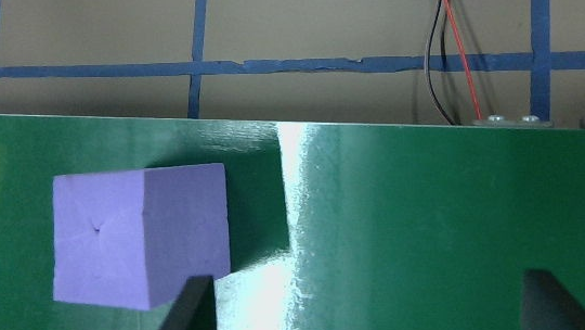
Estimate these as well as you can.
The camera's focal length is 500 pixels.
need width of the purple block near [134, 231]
Best guess: 63 mm.
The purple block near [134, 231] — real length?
About 88 mm, I think.
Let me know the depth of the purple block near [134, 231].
About 231 mm from the camera.
